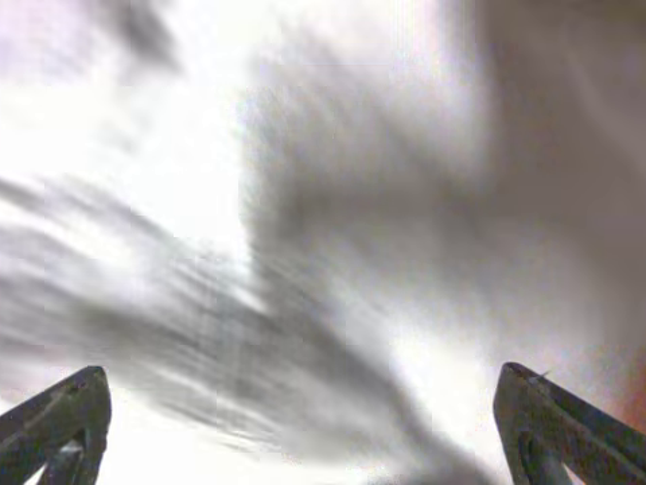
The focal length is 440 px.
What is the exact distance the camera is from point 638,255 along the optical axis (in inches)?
7.62

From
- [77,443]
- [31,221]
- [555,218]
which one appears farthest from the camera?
[555,218]

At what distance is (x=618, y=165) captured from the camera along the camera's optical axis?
188 mm

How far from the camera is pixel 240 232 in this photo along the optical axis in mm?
175

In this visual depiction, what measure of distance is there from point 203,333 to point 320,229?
64 millimetres

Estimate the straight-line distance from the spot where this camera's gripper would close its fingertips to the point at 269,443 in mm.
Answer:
105

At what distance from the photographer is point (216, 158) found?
0.171m

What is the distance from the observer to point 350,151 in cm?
17.6

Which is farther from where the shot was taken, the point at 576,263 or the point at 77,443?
the point at 576,263

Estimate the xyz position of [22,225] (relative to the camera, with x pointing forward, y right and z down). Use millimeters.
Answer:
(166, -119, -7)

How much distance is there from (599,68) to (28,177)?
234 millimetres

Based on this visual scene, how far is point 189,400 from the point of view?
0.180 meters

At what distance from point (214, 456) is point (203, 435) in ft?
0.033

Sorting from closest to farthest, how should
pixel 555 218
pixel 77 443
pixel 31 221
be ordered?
pixel 77 443
pixel 31 221
pixel 555 218

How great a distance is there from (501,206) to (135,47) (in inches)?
6.29

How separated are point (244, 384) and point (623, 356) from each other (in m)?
0.166

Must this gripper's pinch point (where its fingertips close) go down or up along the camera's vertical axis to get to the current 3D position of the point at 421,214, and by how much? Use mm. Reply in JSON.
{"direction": "up", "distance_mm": 46}

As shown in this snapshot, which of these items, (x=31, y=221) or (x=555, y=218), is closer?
(x=31, y=221)

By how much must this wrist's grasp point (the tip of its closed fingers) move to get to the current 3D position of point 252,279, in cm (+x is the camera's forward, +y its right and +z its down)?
(8.3, -2.3, -1.9)

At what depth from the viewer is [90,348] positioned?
173 mm

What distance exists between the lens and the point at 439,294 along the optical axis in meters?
0.186

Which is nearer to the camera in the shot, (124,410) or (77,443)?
(77,443)

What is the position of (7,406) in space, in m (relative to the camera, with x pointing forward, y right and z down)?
(0.172, -0.130, 0.068)

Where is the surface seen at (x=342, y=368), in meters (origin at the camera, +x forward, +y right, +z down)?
(0.185, 0.008, 0.053)

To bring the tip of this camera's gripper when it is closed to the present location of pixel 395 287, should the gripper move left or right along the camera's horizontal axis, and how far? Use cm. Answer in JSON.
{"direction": "right", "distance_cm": 3.5}

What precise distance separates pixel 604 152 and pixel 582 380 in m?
0.098

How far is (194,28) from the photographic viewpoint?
6.50 inches
